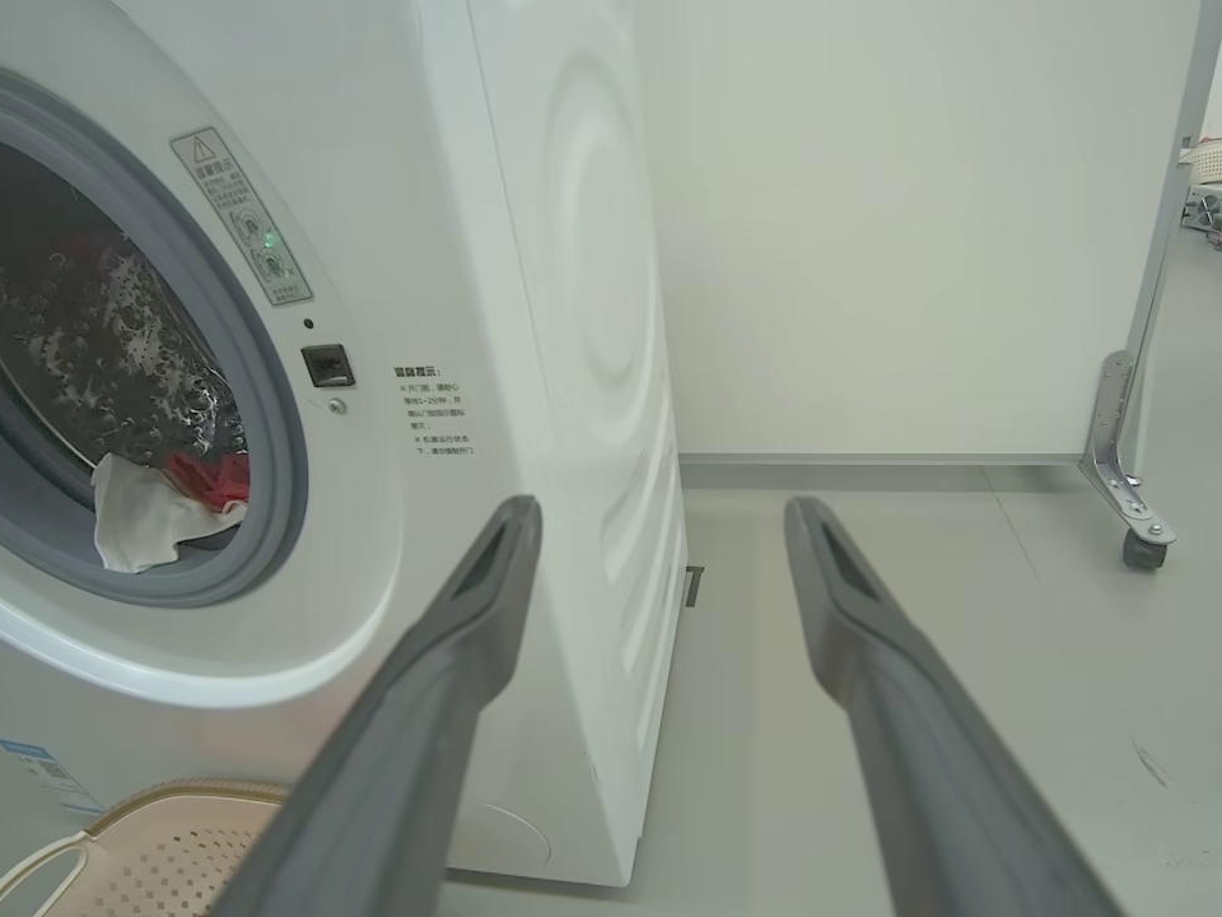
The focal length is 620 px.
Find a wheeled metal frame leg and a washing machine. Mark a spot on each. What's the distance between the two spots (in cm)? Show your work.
Wheeled metal frame leg: at (1151, 536), depth ≈ 76.9 cm
Washing machine: at (234, 227), depth ≈ 29.1 cm
Gap in the image plane ≈ 86.4 cm
Depth gap = 76.9 − 29.1 = 47.8 cm
Distance = √(gap in the image plane² + depth gap²) = √(86.4² + 47.8²) = 98.7 cm
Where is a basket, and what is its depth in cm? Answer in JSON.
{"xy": [166, 845], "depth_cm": 51.5}
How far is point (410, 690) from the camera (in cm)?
7.3
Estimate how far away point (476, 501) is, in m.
0.323
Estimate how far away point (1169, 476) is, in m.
0.976
